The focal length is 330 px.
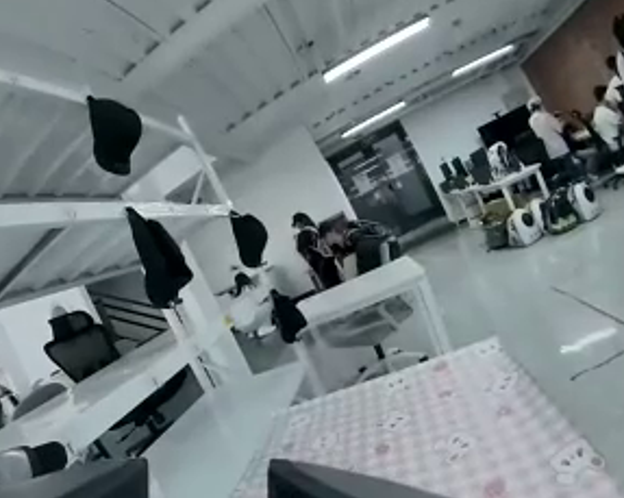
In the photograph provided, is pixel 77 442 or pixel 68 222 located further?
pixel 68 222

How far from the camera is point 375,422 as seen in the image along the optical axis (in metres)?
0.767

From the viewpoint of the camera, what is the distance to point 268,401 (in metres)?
1.200

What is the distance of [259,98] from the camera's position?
3576mm

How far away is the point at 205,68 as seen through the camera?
2605 mm

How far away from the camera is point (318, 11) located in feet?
8.740

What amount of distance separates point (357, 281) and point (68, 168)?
1.710 m

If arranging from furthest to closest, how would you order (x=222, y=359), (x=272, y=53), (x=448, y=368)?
(x=272, y=53) → (x=222, y=359) → (x=448, y=368)

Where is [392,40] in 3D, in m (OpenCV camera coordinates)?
(0.783, -1.830, 2.868)

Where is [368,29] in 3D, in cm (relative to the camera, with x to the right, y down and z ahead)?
(67.0, -221.5, 326.5)

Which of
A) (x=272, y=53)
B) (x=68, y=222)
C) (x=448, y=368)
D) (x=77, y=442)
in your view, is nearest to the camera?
(x=77, y=442)

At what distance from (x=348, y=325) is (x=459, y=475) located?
1757 mm

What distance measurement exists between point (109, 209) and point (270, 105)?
3386 mm

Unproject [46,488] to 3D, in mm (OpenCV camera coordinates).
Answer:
(-59, 56, 48)

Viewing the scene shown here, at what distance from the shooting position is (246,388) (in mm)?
1463

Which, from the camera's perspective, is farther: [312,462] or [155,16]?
[155,16]

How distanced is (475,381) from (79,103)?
4.343ft

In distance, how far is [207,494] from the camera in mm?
674

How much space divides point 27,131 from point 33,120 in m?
0.052

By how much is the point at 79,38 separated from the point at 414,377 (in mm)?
2388

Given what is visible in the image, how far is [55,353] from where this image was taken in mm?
1458

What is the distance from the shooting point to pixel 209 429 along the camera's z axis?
1100mm
